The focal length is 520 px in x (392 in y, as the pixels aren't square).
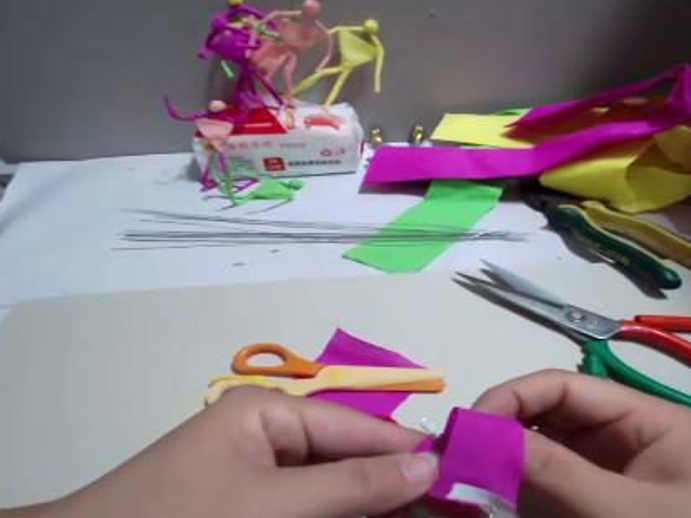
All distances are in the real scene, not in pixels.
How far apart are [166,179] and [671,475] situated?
55.5 centimetres

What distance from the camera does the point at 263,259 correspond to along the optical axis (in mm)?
428

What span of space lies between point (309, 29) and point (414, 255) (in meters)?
0.276

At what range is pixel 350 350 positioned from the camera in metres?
0.312

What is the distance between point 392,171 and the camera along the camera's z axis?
0.497m

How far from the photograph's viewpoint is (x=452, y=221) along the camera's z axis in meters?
0.451

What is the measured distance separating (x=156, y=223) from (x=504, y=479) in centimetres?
43.6

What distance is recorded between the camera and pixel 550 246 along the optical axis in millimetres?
411

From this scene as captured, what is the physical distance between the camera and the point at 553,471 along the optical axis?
0.150 m

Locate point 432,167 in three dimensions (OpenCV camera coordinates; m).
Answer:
(0.081, -0.112, 0.484)

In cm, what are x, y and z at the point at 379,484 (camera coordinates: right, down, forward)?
(1.0, 8.8, 14.8)

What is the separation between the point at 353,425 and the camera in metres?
0.172

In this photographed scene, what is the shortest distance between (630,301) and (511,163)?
0.202 metres

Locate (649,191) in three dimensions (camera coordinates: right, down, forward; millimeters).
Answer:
(254, -75, 427)

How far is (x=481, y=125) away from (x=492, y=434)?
46.3cm

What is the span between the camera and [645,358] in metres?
0.291

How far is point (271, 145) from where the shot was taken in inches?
20.67
